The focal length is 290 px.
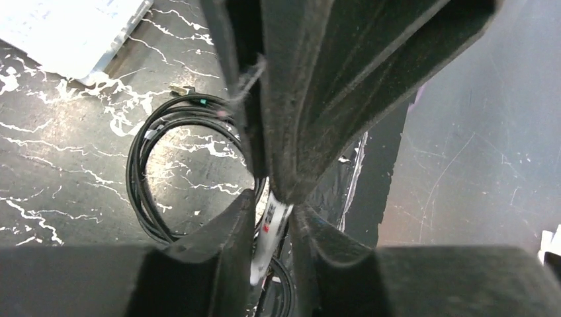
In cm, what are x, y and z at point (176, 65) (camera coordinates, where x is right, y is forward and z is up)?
(-11.3, 32.7, 11.0)

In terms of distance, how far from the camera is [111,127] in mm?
300

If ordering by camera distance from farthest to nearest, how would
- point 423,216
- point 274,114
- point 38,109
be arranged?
point 423,216
point 38,109
point 274,114

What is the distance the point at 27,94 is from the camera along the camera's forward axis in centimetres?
28.3

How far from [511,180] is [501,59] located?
0.667 ft

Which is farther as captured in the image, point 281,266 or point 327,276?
point 281,266

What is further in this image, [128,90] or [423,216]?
[423,216]

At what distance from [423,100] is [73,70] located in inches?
17.11

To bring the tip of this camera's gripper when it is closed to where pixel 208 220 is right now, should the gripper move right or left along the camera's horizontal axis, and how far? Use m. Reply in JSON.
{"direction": "left", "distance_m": 0.071}

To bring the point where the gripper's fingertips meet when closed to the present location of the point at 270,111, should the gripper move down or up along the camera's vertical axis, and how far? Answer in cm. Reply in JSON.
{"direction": "up", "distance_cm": 2.9}

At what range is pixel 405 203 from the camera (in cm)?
38.4

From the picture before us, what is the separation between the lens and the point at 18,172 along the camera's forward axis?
27.3cm

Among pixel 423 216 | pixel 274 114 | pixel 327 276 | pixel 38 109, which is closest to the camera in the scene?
pixel 327 276

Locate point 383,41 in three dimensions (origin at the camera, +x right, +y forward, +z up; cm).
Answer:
(2.4, 6.4, 2.7)

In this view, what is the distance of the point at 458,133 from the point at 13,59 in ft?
1.843

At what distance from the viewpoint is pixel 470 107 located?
0.440 meters

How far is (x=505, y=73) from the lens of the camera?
47.2 cm

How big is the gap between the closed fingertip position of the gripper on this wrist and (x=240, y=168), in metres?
0.186

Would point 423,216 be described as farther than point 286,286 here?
Yes

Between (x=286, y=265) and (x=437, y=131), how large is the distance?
0.291 metres

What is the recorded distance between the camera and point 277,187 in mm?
90

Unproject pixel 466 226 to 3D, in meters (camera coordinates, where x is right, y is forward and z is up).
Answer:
(0.274, 0.406, -0.093)

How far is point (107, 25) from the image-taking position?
288 millimetres

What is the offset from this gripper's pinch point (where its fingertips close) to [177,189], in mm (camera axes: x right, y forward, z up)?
(-103, 160, -13)

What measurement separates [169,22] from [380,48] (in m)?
0.334

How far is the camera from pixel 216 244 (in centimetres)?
7.8

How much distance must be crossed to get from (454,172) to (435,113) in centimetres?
9.2
